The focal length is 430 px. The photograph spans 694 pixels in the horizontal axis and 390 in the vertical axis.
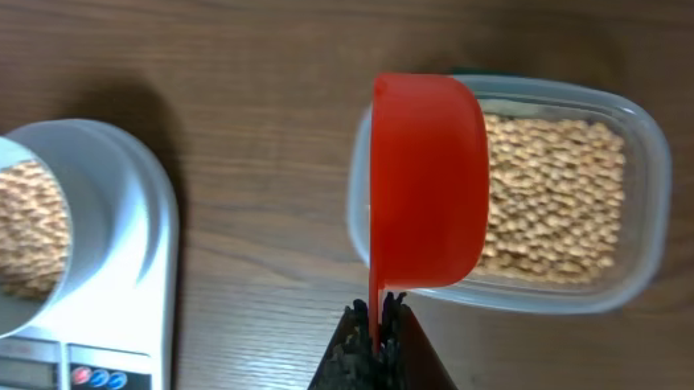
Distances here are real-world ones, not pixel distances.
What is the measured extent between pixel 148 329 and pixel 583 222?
0.293 m

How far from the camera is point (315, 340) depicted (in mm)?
312

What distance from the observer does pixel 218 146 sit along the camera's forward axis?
1.052 feet

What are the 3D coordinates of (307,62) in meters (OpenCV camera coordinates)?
(-0.028, -0.095, 0.309)

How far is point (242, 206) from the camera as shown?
0.319m

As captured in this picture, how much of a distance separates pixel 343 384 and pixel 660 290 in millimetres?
295

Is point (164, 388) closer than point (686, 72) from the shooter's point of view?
No

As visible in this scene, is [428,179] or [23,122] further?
[23,122]

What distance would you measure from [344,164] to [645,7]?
0.745 feet

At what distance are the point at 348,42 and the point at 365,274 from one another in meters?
0.165

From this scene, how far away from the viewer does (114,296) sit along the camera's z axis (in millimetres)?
302

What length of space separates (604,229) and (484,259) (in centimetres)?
6.8

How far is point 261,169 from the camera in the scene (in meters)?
0.316

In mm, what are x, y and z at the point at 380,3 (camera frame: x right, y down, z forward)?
(24, -136, 299)

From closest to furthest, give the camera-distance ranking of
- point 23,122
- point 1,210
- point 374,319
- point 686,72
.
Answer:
point 374,319
point 686,72
point 1,210
point 23,122

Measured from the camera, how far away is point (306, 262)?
1.023 ft

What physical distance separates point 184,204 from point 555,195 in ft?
0.840

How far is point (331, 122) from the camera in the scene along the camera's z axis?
30.7 centimetres

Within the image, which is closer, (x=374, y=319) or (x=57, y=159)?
(x=374, y=319)

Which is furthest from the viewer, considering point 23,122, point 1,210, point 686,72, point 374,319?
point 23,122

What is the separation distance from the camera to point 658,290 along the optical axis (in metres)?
0.274

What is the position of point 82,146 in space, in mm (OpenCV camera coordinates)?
(-177, -33, 293)

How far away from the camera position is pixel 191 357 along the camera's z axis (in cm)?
32.7
